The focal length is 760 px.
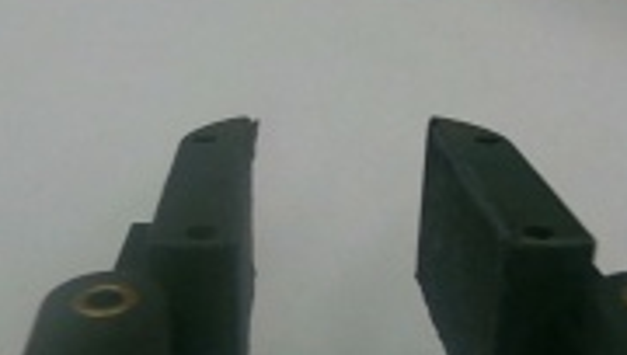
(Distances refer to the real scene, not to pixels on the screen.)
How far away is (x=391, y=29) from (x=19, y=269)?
0.12m

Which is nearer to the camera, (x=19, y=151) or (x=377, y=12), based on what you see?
(x=19, y=151)

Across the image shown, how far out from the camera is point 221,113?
194 mm

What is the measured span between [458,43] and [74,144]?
0.10 metres

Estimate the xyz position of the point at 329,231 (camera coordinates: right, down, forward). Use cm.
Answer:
(0.3, 1.2, 16.7)

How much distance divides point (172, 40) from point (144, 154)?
0.04 metres

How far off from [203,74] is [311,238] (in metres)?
0.06

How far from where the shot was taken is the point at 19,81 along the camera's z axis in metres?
0.21

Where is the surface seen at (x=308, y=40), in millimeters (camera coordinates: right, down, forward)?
(-2, -38, 212)

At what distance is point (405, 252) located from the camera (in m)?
0.16

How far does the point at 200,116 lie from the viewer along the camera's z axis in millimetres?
194

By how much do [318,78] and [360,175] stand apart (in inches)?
1.43

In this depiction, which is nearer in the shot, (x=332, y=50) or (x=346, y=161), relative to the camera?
(x=346, y=161)

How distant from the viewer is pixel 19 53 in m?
0.21

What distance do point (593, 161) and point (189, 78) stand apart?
10.5cm

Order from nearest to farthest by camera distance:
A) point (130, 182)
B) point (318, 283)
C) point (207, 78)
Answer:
point (318, 283) → point (130, 182) → point (207, 78)

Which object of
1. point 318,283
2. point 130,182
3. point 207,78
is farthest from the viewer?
point 207,78

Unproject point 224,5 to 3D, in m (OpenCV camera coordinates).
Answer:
(-0.027, -0.051, 0.224)

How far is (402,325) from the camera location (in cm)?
15.1

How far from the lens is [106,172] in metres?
0.18

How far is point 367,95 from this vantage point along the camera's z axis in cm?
19.5

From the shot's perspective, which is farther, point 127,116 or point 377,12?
point 377,12

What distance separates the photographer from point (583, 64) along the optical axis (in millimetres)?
199
